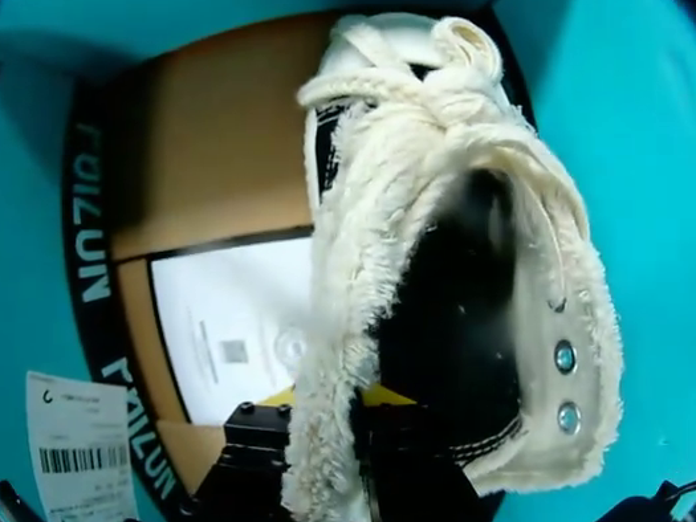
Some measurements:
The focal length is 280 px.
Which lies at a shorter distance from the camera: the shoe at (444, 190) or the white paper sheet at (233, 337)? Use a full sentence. Of the shoe at (444, 190) and the white paper sheet at (233, 337), the camera is closer to the shoe.
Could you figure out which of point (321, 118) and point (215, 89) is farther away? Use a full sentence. As for point (321, 118) and point (215, 89), the farther away is point (215, 89).
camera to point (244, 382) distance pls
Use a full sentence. Relative to the camera, point (244, 382) sits at a depth of 14.3 cm.
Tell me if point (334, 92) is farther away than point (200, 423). no
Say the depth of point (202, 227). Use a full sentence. Seen from the camera, point (202, 227) lies at a depth of 13.6 cm.
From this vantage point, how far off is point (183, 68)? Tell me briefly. Measured from the camera, point (183, 68) is 12.5 cm away.
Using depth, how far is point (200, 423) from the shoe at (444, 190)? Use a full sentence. A straight line from point (200, 423) to the shoe at (444, 190) would be 19.1 cm long.
